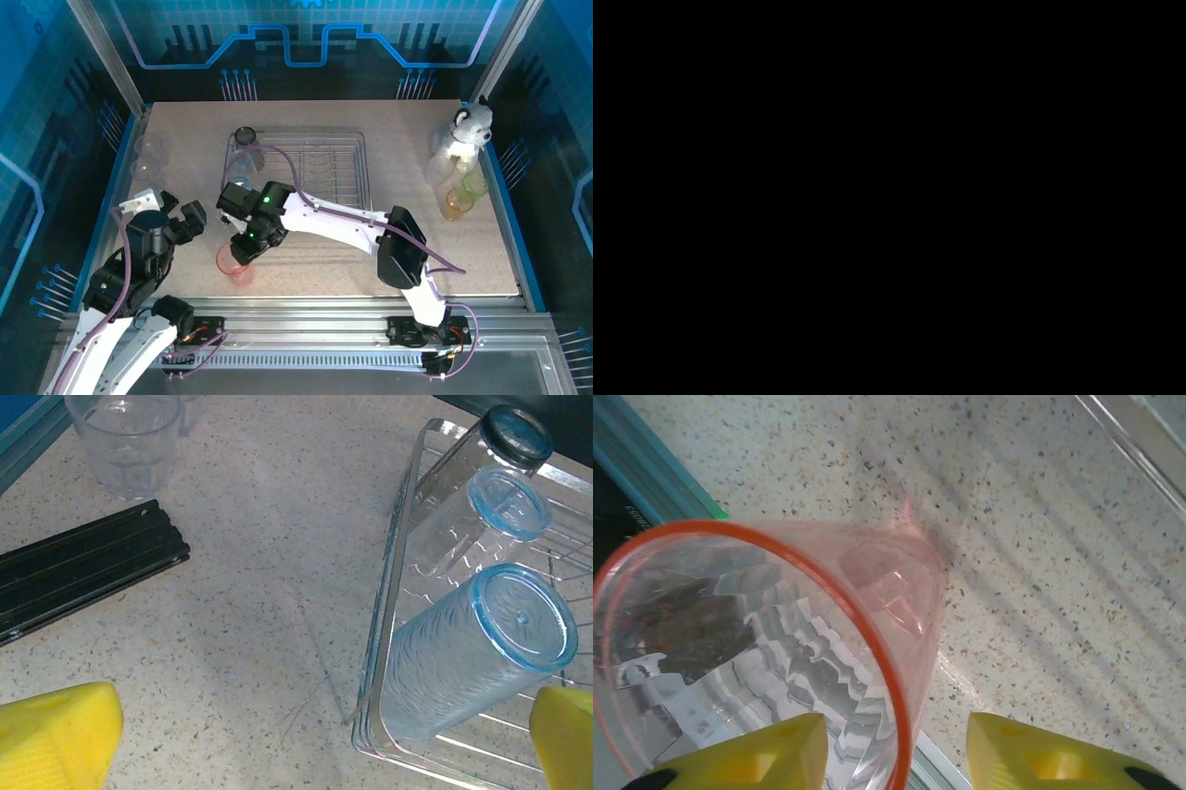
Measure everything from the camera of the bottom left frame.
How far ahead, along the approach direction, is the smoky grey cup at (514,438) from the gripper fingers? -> It's 258 mm.
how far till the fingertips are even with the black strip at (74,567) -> I'd say 204 mm.
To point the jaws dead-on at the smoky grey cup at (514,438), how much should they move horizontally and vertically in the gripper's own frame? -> I'd say 146 mm to the right and 12 mm up.
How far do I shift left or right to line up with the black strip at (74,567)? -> It's 192 mm to the left.
